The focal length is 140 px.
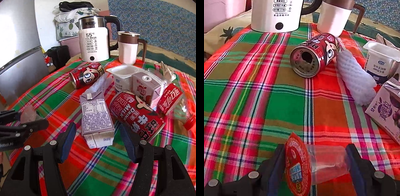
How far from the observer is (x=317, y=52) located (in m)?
0.18

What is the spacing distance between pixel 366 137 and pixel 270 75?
0.502 ft

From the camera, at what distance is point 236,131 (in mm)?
131

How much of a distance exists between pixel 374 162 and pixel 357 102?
86 millimetres

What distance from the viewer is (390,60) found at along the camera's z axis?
184 mm

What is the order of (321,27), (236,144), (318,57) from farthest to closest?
1. (321,27)
2. (318,57)
3. (236,144)

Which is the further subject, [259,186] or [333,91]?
[333,91]

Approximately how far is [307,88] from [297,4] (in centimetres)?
26.2

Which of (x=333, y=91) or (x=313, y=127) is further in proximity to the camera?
(x=333, y=91)

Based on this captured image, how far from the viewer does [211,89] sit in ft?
0.54

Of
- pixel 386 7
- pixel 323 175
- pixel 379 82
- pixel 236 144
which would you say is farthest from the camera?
pixel 386 7

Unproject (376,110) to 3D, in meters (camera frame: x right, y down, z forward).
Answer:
(0.091, 0.015, 0.157)

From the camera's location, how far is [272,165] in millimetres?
83

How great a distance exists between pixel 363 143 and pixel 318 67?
11.3 cm

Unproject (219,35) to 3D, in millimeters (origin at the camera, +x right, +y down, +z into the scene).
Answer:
(-398, -299, 551)

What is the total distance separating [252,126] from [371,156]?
0.420ft

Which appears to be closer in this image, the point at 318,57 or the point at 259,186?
the point at 259,186

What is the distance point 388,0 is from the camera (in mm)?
1045

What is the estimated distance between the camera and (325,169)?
0.282ft

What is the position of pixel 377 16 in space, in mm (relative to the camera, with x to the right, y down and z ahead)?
(779, -908, 1209)

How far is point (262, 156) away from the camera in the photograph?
11.7 centimetres

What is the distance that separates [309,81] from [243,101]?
0.313 feet

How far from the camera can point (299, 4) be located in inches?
12.78
